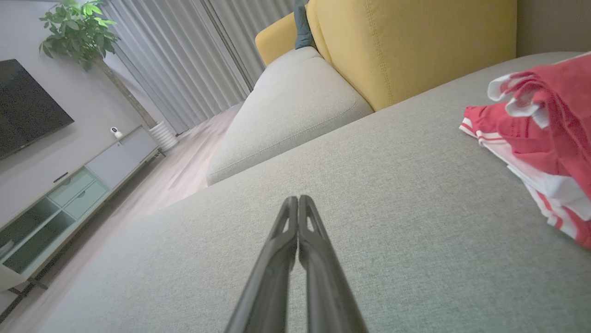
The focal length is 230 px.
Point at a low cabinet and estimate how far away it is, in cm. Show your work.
Position in the image: (69, 194)
Edges: (50, 188), (84, 222)
Apparent size = √((84 - 50)² + (222 - 188)²) = 48 px
Actual size ≈ 37.1 cm
Distance = focal length × actual size / apparent size = 230 × 37.1 / 48 = 177.8 cm
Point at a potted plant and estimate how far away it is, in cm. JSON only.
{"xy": [78, 32], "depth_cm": 244.5}
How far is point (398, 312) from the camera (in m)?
0.166
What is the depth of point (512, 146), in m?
0.206
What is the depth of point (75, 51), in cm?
249.5
